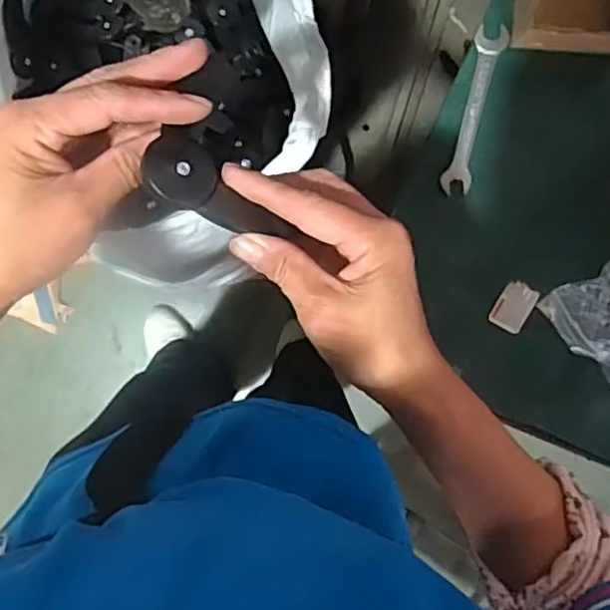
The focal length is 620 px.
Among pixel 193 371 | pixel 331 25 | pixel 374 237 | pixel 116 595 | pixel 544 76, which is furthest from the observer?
pixel 193 371

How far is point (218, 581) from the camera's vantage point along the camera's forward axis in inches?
8.90

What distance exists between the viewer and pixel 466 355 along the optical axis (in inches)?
21.57

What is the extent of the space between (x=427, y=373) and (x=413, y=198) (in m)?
0.272

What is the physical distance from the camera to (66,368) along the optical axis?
1.355 meters

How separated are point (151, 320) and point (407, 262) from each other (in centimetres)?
108.9

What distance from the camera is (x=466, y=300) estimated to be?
21.25 inches

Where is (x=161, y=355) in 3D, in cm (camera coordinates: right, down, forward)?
(-29.2, 10.3, 127.7)

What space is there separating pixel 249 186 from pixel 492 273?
0.298 metres

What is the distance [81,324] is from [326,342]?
1.164m

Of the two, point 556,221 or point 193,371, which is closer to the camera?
point 556,221

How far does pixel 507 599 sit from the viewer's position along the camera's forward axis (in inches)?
12.14

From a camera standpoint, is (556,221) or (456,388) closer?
(456,388)

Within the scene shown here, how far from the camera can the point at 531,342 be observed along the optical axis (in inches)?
20.68

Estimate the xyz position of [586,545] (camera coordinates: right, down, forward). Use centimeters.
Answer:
(13.1, 11.2, 29.1)

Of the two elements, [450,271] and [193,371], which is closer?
[450,271]

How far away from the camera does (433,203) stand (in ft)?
1.732

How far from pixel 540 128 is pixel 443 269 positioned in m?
0.140

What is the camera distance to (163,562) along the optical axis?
0.795ft

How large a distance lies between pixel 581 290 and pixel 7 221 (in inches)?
15.79

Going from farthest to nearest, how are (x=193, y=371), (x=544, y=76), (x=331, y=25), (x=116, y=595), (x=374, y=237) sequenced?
(x=193, y=371)
(x=331, y=25)
(x=544, y=76)
(x=374, y=237)
(x=116, y=595)

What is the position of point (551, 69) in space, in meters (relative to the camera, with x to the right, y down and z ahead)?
(0.202, -0.193, 0.510)

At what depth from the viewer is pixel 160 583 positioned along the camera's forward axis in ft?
0.741
